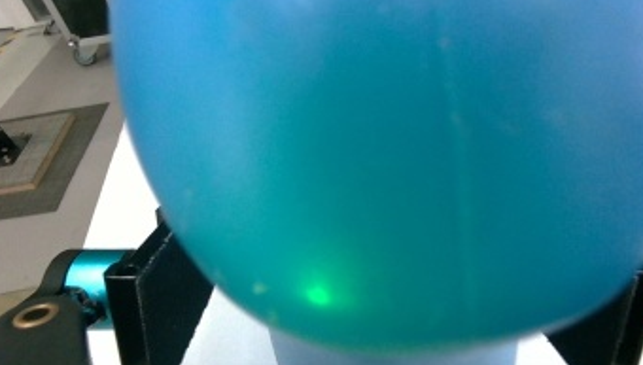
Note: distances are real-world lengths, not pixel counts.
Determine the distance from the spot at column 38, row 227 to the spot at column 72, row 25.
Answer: 1.42 meters
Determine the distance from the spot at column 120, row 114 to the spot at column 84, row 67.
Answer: 0.66 meters
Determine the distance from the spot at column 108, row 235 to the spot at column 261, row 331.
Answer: 0.12 meters
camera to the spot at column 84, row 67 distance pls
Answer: 2.15 meters
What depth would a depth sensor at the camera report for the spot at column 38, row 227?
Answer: 1.28 meters
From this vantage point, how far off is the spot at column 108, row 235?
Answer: 0.23 meters
